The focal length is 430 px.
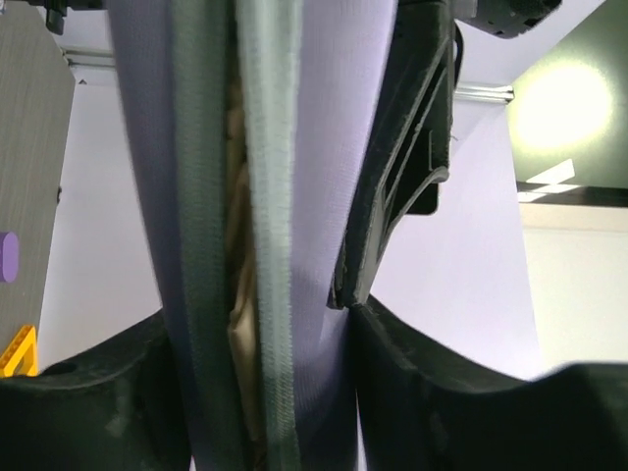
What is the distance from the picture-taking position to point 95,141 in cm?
78.3

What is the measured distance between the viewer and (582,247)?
1.097 metres

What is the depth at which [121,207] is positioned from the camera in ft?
2.502

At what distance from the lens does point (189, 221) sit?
0.221 feet

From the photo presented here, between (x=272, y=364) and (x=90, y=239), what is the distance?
768mm

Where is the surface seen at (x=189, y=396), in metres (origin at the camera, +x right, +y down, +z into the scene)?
(-0.025, 0.033, 0.084)

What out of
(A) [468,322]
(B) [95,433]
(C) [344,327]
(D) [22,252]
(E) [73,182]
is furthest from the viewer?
(A) [468,322]

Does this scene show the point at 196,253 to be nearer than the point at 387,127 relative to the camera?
Yes

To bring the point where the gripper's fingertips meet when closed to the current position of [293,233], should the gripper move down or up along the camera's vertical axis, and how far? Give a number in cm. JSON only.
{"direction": "up", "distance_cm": 1.8}

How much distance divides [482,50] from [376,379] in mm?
908

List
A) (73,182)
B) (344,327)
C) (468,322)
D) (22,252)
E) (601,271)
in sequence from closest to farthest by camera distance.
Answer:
1. (344,327)
2. (22,252)
3. (73,182)
4. (468,322)
5. (601,271)

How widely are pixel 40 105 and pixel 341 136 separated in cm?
74.8

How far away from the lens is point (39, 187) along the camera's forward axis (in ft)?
2.123

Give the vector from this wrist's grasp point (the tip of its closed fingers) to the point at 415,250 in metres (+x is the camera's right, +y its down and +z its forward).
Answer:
(0.210, 0.013, 0.697)

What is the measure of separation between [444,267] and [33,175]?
74.3 cm

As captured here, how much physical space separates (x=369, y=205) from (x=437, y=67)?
1.85 inches

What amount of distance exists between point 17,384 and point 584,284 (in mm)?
1247

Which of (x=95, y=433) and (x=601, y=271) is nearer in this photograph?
(x=95, y=433)

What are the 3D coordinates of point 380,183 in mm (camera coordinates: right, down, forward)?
(20, -15, 129)

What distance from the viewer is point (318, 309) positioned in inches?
3.24

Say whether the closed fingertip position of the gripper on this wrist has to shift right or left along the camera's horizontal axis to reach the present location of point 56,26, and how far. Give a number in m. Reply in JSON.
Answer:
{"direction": "left", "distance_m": 0.221}

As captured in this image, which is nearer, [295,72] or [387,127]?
[295,72]

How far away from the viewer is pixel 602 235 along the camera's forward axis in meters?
1.123

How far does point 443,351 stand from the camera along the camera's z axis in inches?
3.31

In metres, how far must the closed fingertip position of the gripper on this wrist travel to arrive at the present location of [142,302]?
0.657

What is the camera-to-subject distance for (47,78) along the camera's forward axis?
0.663 metres

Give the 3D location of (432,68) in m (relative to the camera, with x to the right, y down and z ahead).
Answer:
(0.033, -0.046, 0.120)
